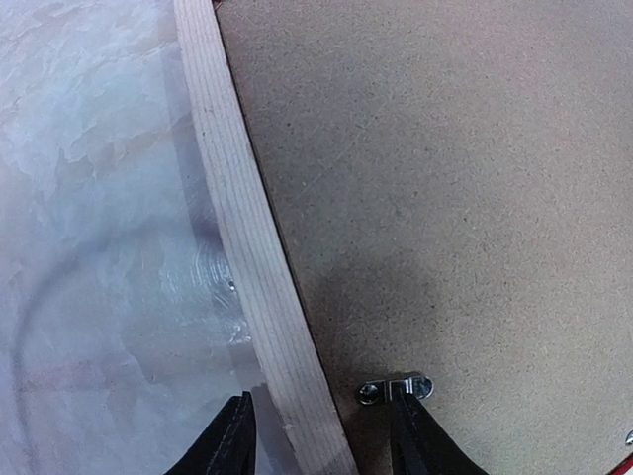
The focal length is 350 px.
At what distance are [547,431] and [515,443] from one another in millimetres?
15

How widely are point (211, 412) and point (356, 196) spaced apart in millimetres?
88

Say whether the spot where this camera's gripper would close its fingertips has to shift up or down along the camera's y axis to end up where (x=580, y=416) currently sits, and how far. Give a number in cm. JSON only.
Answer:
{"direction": "down", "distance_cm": 1.9}

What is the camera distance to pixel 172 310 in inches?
4.41

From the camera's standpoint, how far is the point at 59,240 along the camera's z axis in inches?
4.50

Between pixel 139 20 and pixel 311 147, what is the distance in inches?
4.54

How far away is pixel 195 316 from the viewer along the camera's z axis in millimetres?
112

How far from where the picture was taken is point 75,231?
11.5cm

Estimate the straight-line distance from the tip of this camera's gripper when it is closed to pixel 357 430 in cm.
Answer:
1.6

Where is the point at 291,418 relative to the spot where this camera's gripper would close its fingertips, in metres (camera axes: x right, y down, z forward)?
(-0.008, -0.001, -0.006)

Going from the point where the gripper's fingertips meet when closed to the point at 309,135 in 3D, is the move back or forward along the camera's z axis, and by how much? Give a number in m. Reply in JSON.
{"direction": "forward", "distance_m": 0.018}

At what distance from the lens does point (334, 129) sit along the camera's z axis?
0.368ft

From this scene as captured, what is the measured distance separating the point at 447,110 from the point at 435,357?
8.5 cm

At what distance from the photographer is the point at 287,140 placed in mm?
112

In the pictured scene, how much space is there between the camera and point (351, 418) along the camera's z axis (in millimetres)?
100

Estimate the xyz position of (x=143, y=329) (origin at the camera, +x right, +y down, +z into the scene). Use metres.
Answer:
(-0.061, 0.032, 0.111)

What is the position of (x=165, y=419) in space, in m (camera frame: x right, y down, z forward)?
(-0.054, 0.065, 0.106)

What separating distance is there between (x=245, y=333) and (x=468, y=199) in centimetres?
8.7

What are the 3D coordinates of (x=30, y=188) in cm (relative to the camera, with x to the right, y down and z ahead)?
(-12.7, -2.2, 11.7)

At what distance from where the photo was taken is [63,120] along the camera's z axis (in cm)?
12.2

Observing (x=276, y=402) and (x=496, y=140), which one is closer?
(x=276, y=402)

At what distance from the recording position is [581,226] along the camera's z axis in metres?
0.109

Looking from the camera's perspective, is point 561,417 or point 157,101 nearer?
point 561,417

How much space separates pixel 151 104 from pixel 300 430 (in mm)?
130

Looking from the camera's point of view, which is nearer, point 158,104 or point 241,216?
point 241,216
